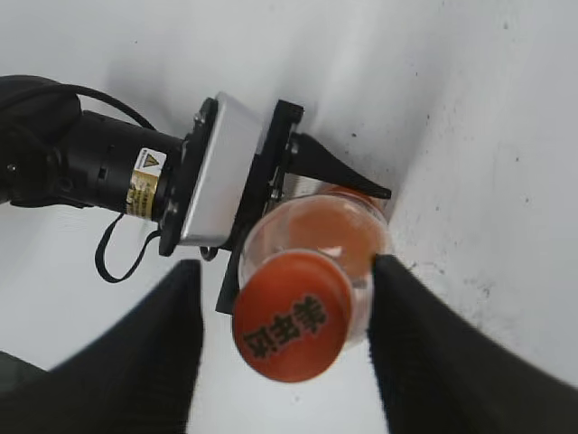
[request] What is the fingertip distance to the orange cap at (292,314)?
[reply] roughly 0.9 centimeters
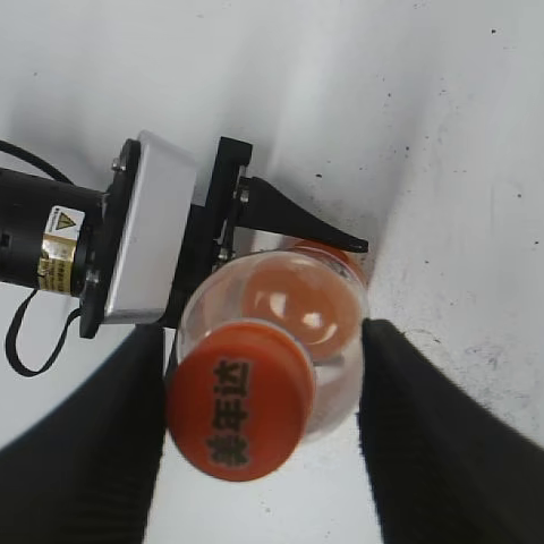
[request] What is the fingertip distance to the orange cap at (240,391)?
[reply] roughly 0.9 centimeters
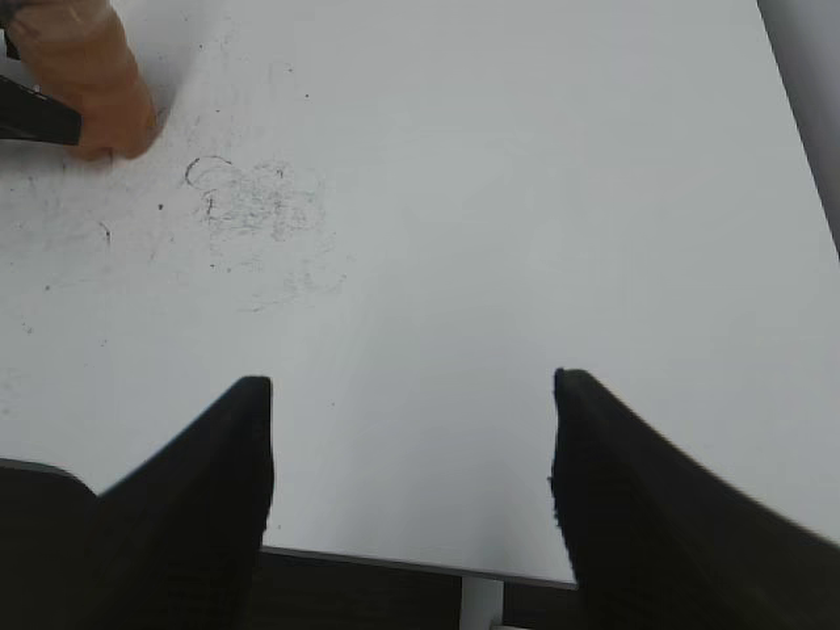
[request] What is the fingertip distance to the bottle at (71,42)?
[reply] roughly 32.0 centimeters
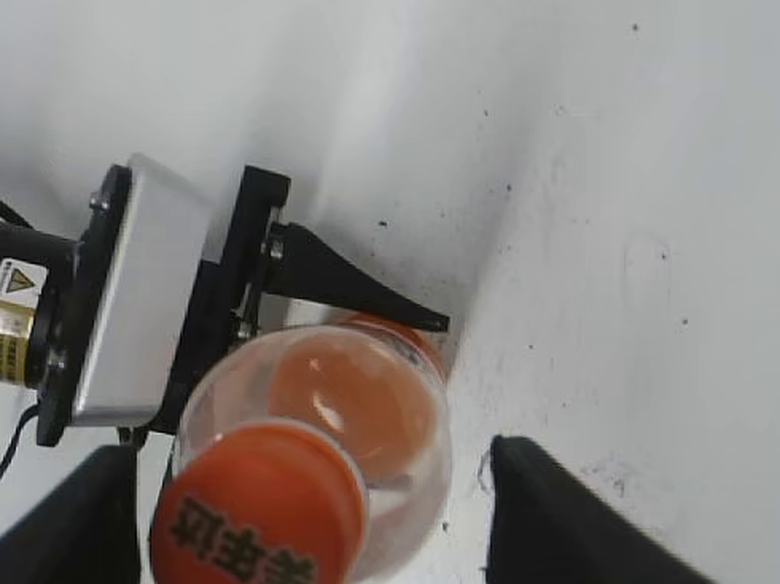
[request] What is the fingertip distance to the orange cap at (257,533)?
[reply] roughly 1.1 centimeters
